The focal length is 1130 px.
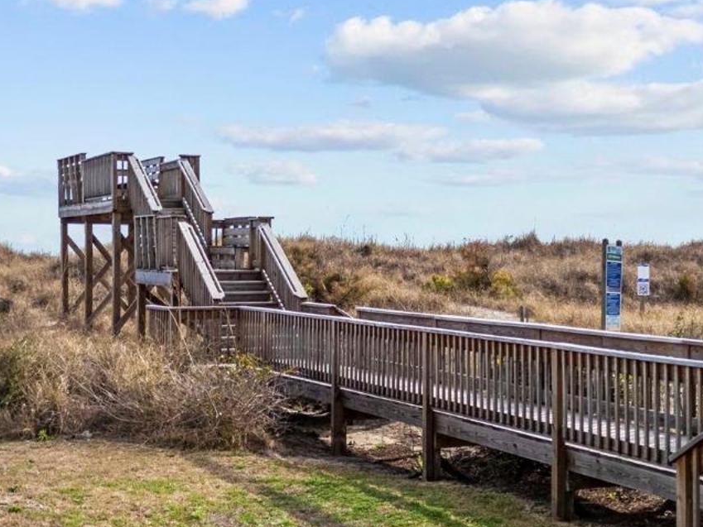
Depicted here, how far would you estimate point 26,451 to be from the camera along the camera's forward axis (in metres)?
11.8

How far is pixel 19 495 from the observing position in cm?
970

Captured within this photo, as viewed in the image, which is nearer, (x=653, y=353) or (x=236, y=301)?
(x=653, y=353)

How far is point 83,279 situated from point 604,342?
23.3 m

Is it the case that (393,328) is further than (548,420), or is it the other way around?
(393,328)

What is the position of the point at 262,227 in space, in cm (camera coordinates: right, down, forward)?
(-153, -63, 1963)

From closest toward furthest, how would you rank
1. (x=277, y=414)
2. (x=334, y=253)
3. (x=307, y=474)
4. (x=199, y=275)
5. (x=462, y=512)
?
(x=462, y=512)
(x=307, y=474)
(x=277, y=414)
(x=199, y=275)
(x=334, y=253)

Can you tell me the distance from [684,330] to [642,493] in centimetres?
1171

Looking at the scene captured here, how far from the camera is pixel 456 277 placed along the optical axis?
29.5 metres

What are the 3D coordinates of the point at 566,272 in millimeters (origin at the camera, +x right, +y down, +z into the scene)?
(6086, 255, 31761)

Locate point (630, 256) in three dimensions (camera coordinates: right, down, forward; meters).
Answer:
(9.34, -0.25, 37.53)

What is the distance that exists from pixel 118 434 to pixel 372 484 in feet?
11.5

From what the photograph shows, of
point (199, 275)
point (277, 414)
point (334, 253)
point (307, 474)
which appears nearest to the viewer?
point (307, 474)

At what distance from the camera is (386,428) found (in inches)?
553

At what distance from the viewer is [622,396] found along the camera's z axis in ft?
28.4

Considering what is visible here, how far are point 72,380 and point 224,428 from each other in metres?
2.39

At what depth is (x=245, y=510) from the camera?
30.0 ft

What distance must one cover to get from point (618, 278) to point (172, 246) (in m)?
8.29

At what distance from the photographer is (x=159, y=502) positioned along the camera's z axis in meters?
9.35

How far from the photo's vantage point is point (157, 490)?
9.83 metres

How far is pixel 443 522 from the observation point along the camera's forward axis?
346 inches

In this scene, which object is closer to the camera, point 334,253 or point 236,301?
point 236,301

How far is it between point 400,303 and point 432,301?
705 millimetres
